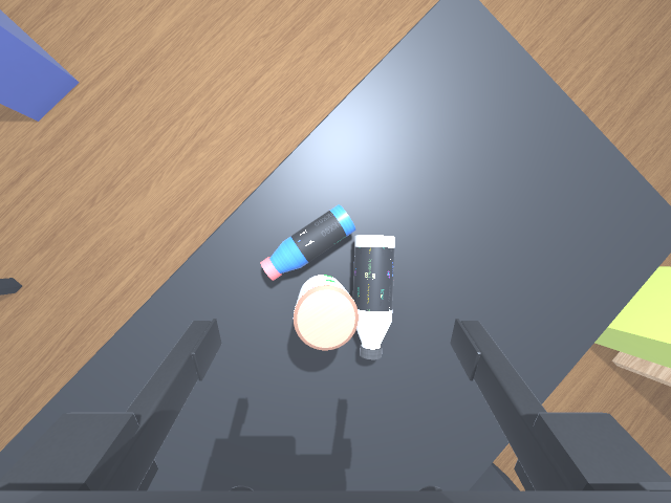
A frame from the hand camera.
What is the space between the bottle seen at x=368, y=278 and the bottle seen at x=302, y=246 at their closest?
Approximately 5 millimeters.
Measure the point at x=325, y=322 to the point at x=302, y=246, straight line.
Approximately 113 millimeters.
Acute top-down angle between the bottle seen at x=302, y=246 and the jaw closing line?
Approximately 34°.
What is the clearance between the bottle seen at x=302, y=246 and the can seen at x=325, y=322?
Approximately 20 millimeters.
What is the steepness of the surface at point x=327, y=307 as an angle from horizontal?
Approximately 0°.
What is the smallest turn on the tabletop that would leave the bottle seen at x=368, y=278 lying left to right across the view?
Approximately 88°.
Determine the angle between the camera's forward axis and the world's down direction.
Approximately 5°.
